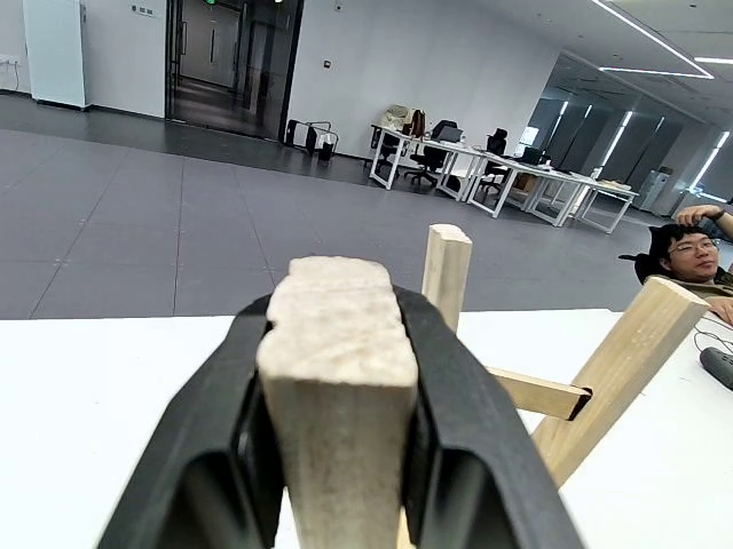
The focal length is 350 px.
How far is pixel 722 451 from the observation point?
19.03 inches

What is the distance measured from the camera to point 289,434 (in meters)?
0.062

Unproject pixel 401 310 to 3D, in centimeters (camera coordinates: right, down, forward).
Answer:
(0.8, 0.5, 7.5)

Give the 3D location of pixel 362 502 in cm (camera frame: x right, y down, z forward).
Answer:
(0.0, 4.3, 7.0)

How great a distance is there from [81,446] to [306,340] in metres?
0.328

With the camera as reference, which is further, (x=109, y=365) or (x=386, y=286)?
(x=109, y=365)

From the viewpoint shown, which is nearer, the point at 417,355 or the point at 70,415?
the point at 417,355

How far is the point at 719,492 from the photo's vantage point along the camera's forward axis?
16.08 inches

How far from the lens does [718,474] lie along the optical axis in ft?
1.439

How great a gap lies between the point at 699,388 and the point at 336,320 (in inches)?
33.61

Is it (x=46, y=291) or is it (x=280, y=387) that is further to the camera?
(x=46, y=291)

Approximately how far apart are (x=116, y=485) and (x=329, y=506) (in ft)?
0.921

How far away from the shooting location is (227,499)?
55 mm

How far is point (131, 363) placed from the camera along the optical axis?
0.364 meters

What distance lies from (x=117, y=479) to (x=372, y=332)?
307 mm

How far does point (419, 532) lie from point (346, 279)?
5.2cm

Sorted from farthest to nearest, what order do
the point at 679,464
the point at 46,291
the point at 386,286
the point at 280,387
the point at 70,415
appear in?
1. the point at 46,291
2. the point at 679,464
3. the point at 70,415
4. the point at 386,286
5. the point at 280,387

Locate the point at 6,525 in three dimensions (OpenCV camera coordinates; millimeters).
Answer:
(-235, 156, 218)

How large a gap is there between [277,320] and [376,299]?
21 millimetres

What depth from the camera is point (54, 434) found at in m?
0.281

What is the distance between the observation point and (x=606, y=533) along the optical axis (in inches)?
12.83

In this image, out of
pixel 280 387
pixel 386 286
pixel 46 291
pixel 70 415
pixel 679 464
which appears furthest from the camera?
pixel 46 291

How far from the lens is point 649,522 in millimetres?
349
